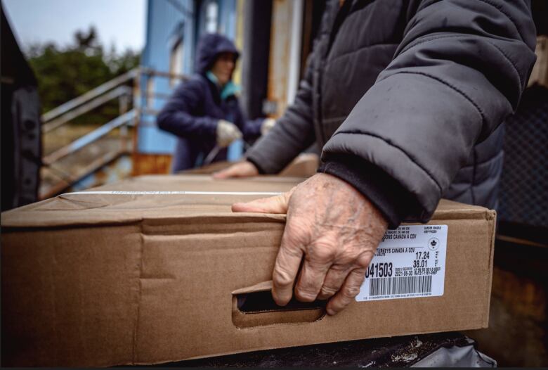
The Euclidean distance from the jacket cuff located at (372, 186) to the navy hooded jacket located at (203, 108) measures 58.1 in.
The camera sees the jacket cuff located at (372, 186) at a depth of 17.8 in.
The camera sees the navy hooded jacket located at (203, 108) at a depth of 71.2 in.
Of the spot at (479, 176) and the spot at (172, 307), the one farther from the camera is the spot at (479, 176).
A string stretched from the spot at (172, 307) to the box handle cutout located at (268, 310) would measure 4.8 in.
